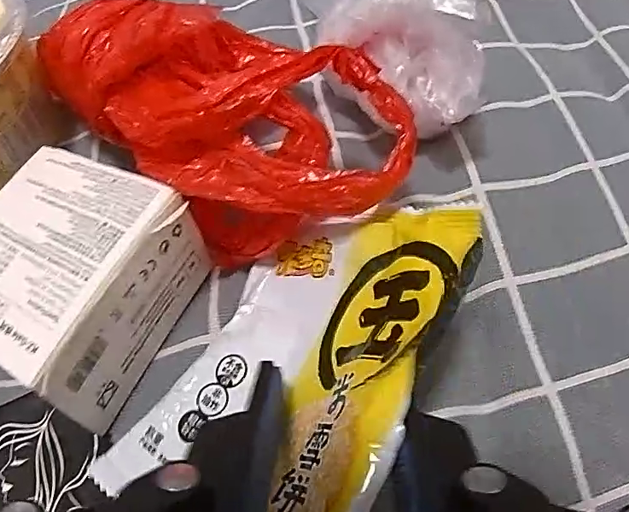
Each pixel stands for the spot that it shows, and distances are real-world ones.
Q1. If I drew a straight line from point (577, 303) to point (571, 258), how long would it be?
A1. ~1.7 cm

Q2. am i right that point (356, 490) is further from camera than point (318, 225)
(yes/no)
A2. no

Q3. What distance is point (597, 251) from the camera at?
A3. ~16.1 cm

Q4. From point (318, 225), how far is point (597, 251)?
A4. ~9.7 cm

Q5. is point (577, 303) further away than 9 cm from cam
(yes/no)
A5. yes

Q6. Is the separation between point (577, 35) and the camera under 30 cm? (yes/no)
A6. yes

